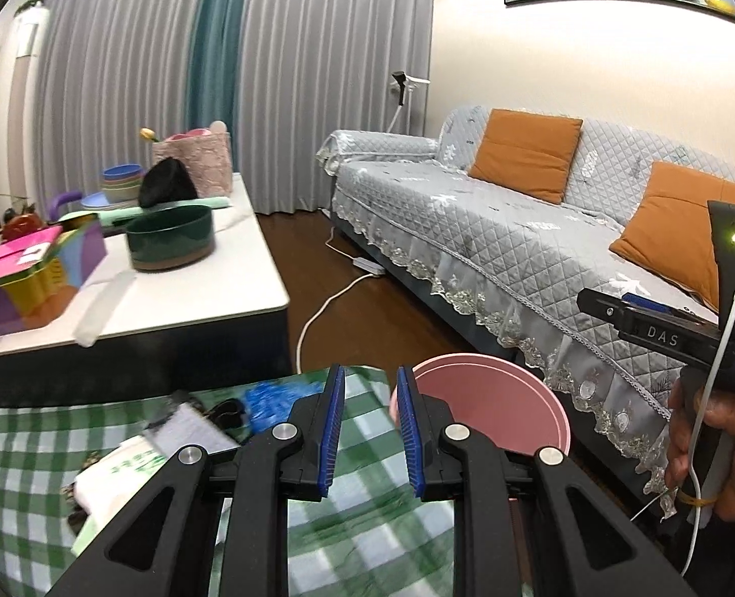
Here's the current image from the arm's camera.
Point to a blue plastic bag, then give the depth in m.
<275, 401>, 0.28 m

The point at <271, 186> or the point at <288, 350>: which one is nearer the camera?
point at <288, 350>

is the point at <487, 211> more distant from the lens than the point at <423, 37>
no

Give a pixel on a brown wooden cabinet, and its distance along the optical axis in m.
no brown wooden cabinet in view

